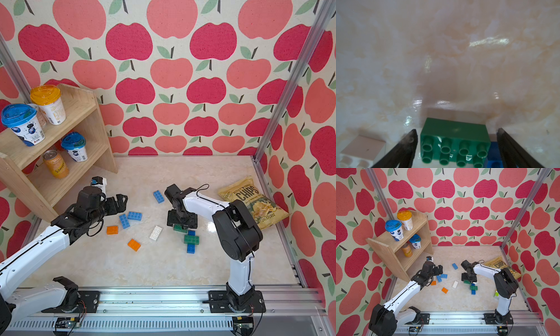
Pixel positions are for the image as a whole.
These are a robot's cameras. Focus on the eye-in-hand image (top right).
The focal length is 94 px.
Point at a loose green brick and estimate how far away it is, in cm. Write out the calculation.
Position in the image: (455, 140)
Endpoints: (420, 139), (489, 147)
Size in pixels = √((489 − 420)² + (147 − 139)²) = 69 px
True size ≈ 6.3 cm
Distance = focal length × true size / size in pixels = 94 × 6.3 / 69 = 8.6 cm
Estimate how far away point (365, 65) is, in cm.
8.2
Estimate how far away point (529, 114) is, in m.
0.097
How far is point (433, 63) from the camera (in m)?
0.080
